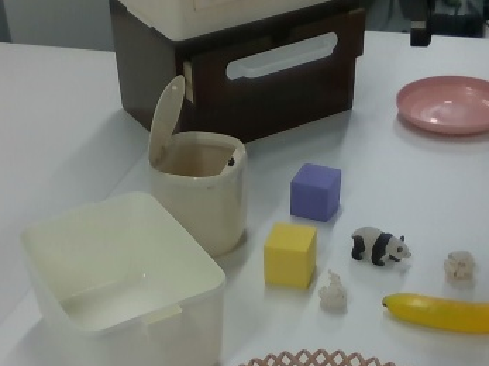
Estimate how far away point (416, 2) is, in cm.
94.5
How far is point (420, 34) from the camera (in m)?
1.007
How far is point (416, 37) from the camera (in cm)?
101.2
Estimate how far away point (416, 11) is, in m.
0.976
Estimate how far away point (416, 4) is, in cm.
95.0
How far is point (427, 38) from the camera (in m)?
1.014
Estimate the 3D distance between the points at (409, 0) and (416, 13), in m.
0.034
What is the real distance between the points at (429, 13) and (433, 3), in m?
0.019
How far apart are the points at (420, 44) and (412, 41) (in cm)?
1.2
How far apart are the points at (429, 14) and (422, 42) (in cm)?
3.6
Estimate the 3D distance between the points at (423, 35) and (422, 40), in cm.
0.6
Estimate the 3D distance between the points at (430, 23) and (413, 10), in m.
0.040
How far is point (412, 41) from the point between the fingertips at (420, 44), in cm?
1.2
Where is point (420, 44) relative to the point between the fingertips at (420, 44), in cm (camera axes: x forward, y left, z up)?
-1.2, 0.3, -0.3
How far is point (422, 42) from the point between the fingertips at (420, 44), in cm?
1.6
